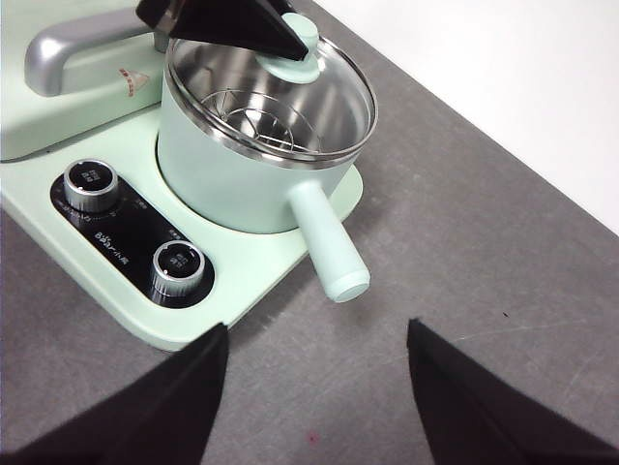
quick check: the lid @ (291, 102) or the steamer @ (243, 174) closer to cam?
The steamer.
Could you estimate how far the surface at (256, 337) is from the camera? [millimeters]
360 mm.
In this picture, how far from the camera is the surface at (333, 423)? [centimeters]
34.2 cm.
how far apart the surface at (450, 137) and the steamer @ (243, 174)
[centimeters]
43.8 cm.
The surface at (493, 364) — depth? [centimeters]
43.2 cm.
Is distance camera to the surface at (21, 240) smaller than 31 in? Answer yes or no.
Yes.
